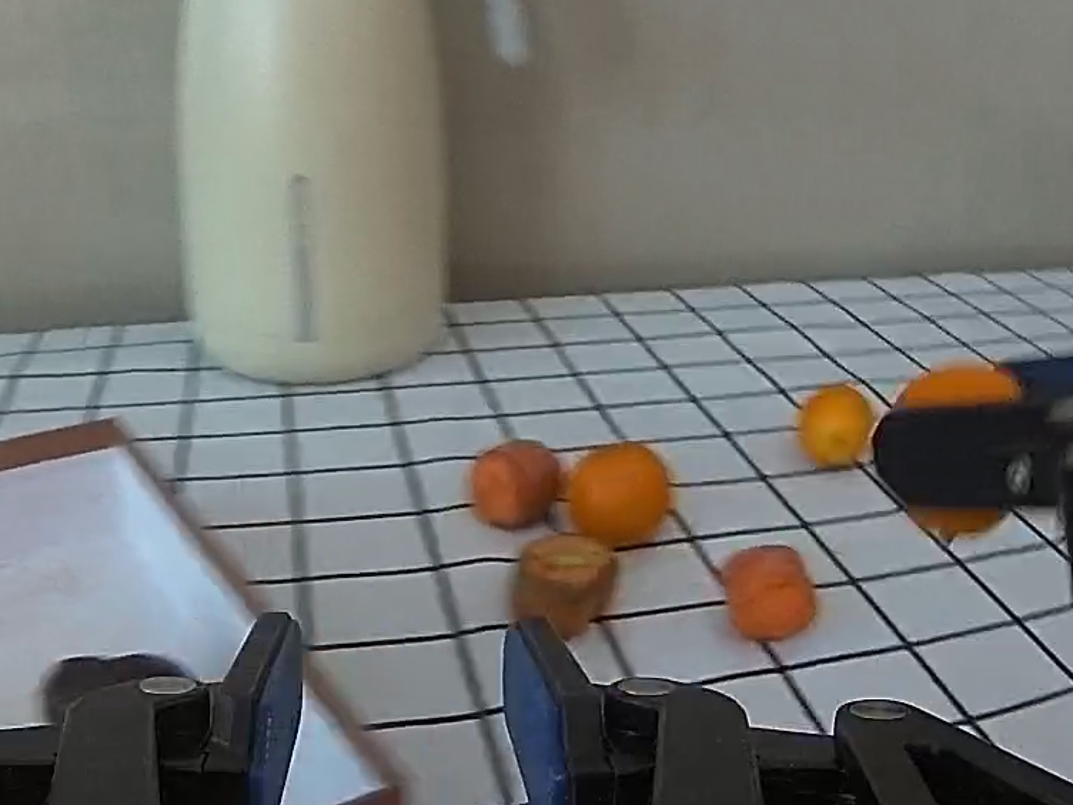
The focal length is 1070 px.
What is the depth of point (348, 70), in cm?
46.8
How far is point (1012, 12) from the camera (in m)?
0.629
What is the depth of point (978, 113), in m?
0.652
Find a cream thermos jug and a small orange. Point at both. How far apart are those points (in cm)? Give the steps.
Cream thermos jug: pixel (306, 64), depth ≈ 46.3 cm
Small orange: pixel (622, 490), depth ≈ 36.4 cm
Gap across the image ≈ 21.5 cm
Depth gap = 46.3 − 36.4 = 9.9 cm
Total distance = √(gap across the image² + depth gap²) = √(21.5² + 9.9²) = 23.7 cm
